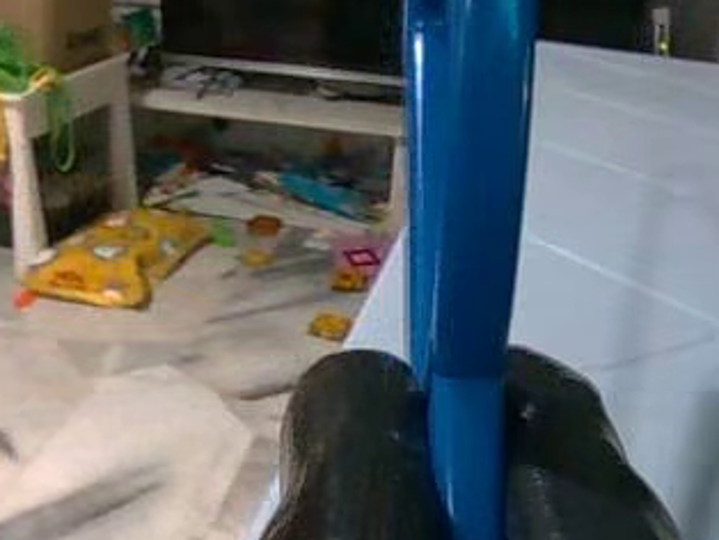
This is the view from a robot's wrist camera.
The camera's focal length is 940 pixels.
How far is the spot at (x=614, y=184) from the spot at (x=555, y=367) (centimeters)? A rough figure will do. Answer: 38 cm
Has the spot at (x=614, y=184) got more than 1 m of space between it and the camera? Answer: no
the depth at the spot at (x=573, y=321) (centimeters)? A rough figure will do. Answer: 31 cm
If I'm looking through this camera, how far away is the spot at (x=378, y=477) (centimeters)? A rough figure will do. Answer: 7 cm
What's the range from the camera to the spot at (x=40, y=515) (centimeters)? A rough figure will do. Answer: 121 cm
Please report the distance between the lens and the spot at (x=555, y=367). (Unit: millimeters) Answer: 86 mm
